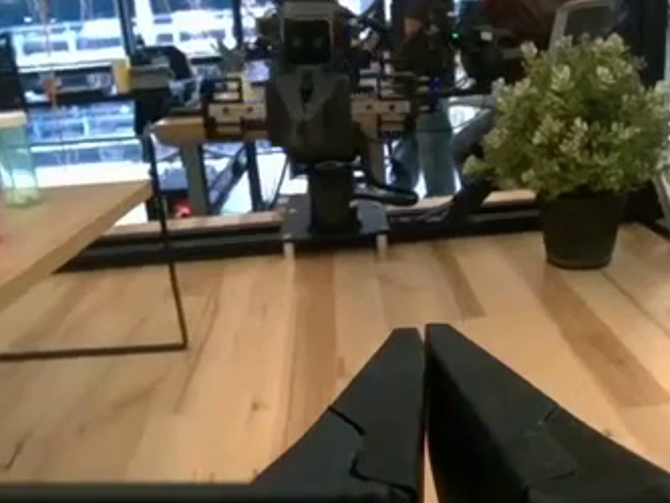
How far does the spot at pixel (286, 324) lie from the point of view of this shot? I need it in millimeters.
approx. 584 millimeters
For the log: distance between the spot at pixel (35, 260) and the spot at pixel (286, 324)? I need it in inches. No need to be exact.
approx. 11 inches
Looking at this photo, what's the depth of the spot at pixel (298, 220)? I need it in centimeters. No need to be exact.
approx. 81 centimeters
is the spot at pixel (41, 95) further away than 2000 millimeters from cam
yes
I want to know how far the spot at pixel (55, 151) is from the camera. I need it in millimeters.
approx. 4255 millimeters
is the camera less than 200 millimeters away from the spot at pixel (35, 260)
no
